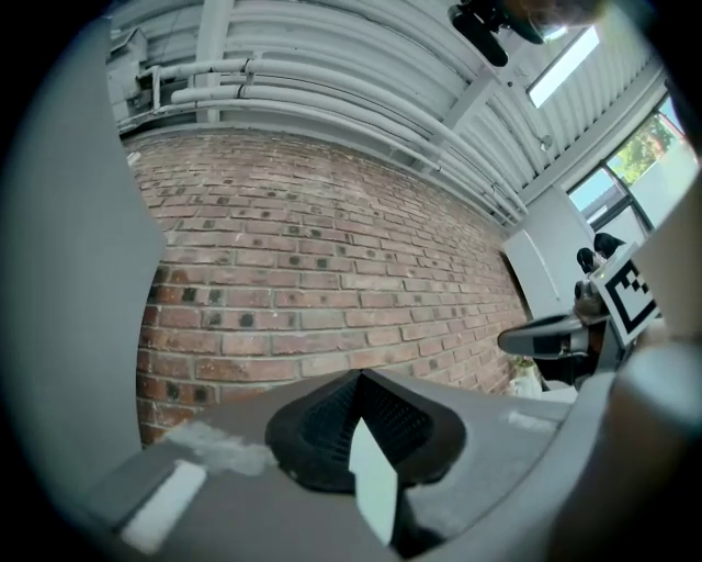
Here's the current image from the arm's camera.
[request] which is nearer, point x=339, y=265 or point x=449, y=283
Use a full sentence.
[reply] Looking at point x=339, y=265 and point x=449, y=283, the camera sits closer to point x=339, y=265.
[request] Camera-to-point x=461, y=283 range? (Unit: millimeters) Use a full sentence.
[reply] From the viewpoint of this photo, point x=461, y=283 is 754 millimeters away.
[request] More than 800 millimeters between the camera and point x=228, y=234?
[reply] no
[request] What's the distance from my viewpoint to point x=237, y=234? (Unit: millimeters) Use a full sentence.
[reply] Looking through the camera, point x=237, y=234 is about 432 millimeters away.
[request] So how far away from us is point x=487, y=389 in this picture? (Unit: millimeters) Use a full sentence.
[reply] The camera's distance to point x=487, y=389 comes out to 538 millimeters.
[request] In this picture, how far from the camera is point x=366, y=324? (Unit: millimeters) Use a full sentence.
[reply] The distance between the lens and point x=366, y=324 is 471 millimeters.
